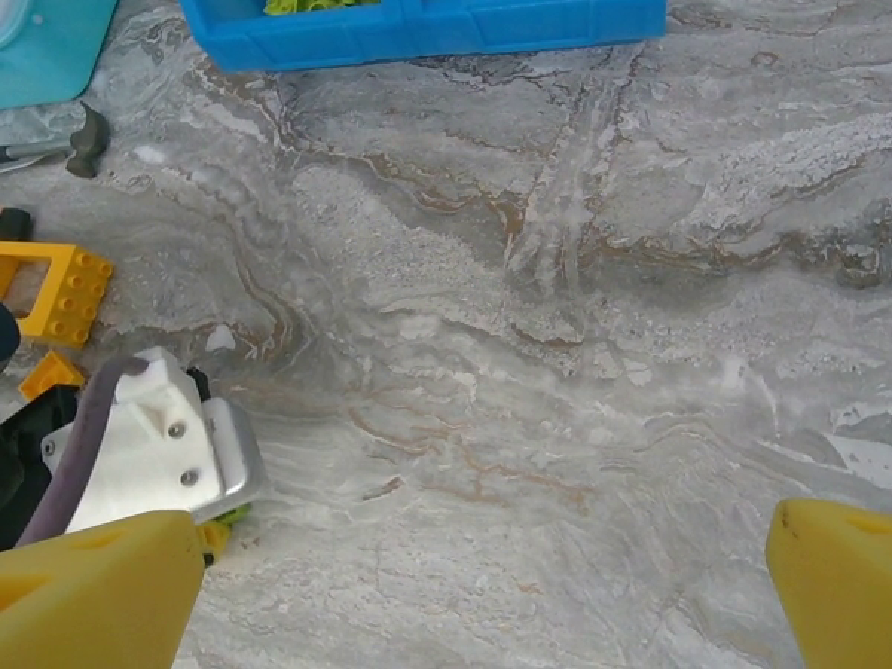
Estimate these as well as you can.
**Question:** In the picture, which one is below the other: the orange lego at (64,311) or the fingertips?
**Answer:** In the picture, the fingertips are below the orange lego at (64,311).

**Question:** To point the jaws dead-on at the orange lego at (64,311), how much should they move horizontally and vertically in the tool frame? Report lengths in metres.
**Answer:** Shift 0.271 m left and 0.088 m down.

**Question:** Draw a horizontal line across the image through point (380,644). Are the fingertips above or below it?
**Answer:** In the image, the fingertips are above point (380,644).

